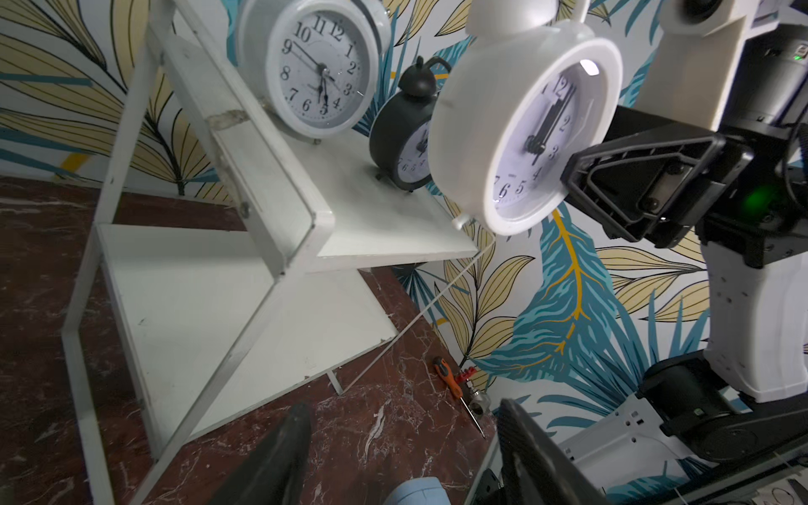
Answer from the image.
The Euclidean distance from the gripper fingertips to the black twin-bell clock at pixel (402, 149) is 21.3 cm.
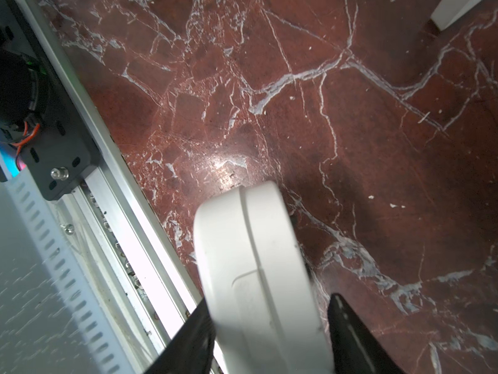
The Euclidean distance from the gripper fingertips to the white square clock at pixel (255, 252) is 3.4 cm.
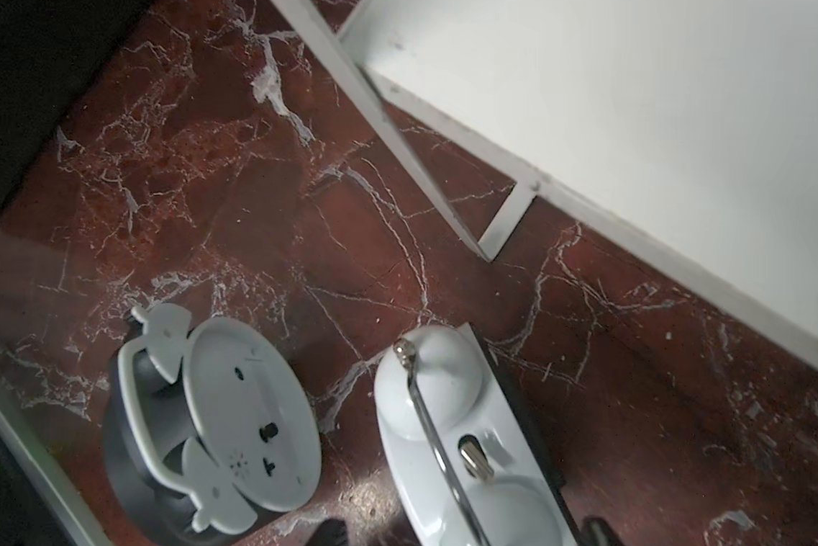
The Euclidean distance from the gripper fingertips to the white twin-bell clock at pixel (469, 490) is 4.9 cm.
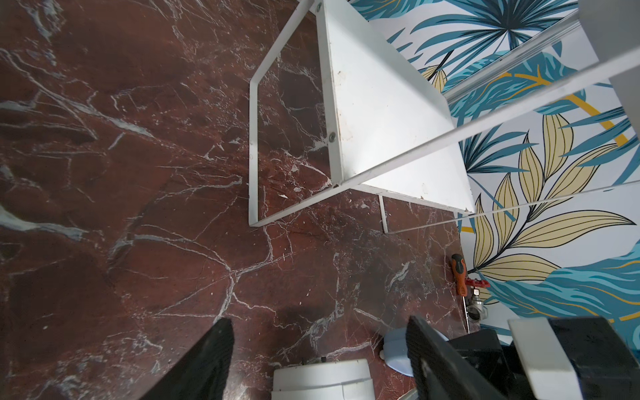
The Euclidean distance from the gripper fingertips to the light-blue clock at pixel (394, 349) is 31.4 cm.
